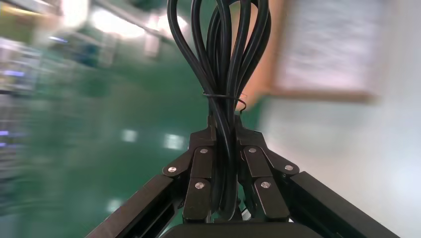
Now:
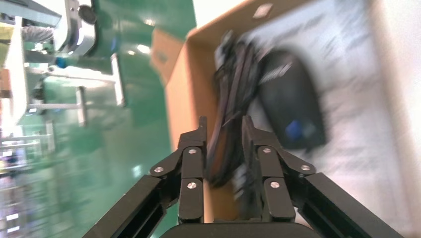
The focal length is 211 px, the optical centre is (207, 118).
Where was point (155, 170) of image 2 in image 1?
on the gripper
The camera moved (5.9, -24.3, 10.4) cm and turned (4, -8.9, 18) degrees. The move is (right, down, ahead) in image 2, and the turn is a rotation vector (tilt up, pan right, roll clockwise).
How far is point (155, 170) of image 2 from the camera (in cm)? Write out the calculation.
Match in image 1: it moves with the camera, so can't triangulate
Depth ≈ 10.4 cm
